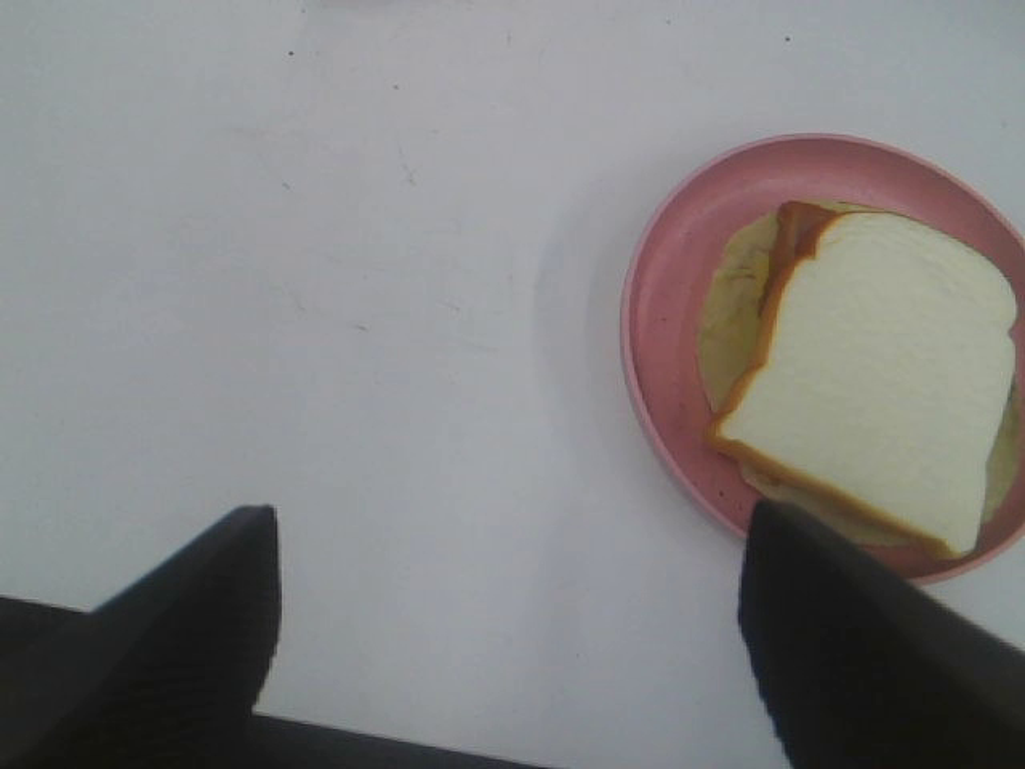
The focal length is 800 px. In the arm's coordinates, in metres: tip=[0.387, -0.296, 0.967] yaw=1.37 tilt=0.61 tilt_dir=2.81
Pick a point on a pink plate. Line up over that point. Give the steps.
Pink plate: pixel (809, 167)
Spot straight below the gripper: (448, 552)
Offset right in the picture ~ 0.171 m
Offset up in the picture ~ 0.183 m
Picture right, in the arm's axes = (cos(yaw), sin(yaw)) = (cos(1.37), sin(1.37)) = (0.199, 0.980)
Picture up, in the arm's axes = (-sin(yaw), cos(yaw)) = (-0.980, 0.199)
Move = offset right * picture right + offset up * picture up = 0.171 * (0.199, 0.980) + 0.183 * (-0.980, 0.199) = (-0.145, 0.204) m
New position = tip + move = (0.387, -0.296) + (-0.145, 0.204) = (0.242, -0.092) m
Distance to move = sqrt((-0.145)**2 + 0.204**2) = 0.250 m
Lined up to begin with (within 0.02 m)? 0.250 >= 0.02, so no
